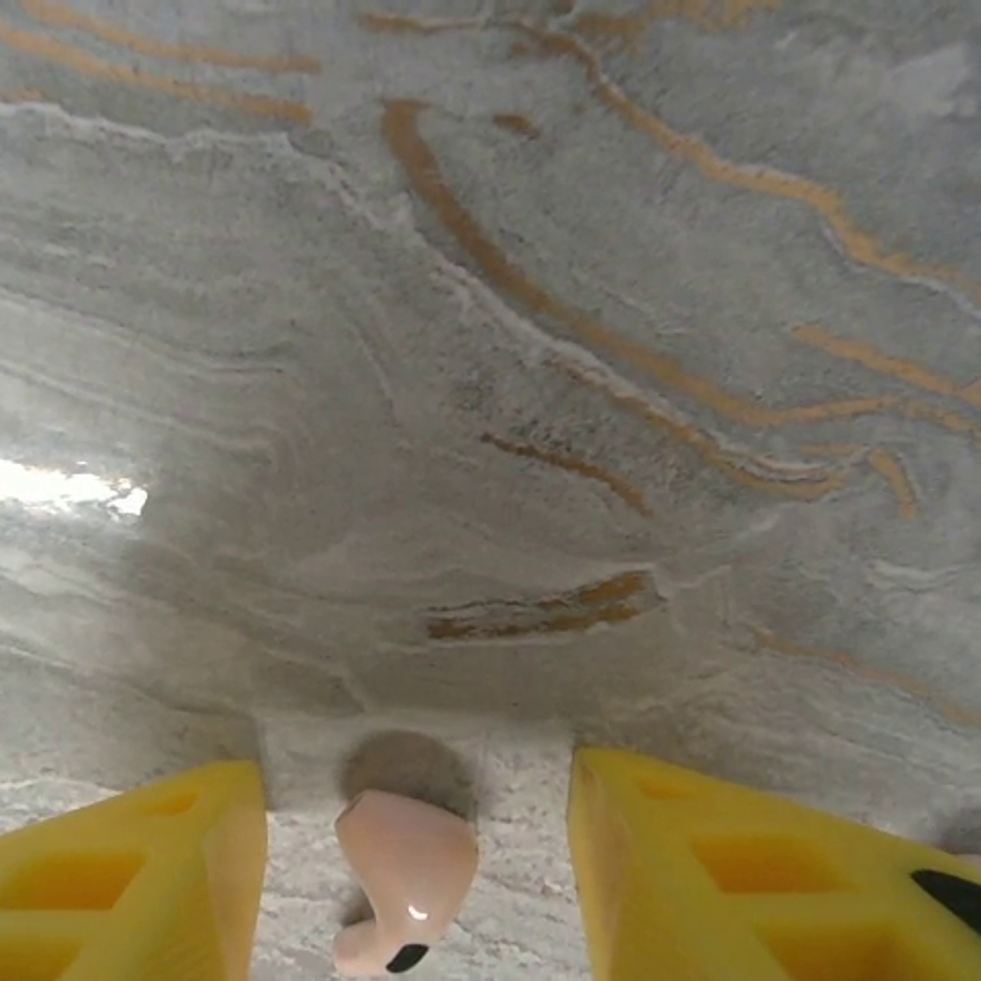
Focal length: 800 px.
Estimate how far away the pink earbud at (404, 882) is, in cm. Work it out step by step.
Actual size ~ 1.3 cm
Edge pixels: (355, 882), (472, 884)
Size in the image = sqrt((472 - 355)**2 + (884 - 882)**2) = 117 px
Depth = focal length * actual size / size in the image = 800 * 1.3 / 117 = 8.9 cm
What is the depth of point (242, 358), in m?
0.073
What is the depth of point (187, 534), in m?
0.082
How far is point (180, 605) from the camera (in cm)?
8.5
